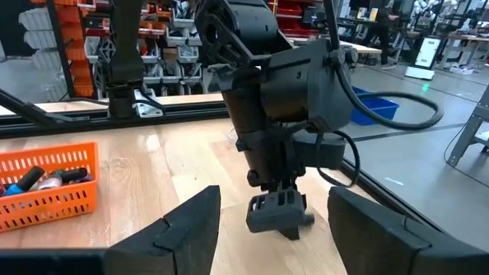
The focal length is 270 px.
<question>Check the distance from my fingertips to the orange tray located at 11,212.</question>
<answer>13.6 inches</answer>
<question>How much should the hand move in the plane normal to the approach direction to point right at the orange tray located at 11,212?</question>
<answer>left by 11.1 inches, down by 4.7 inches</answer>
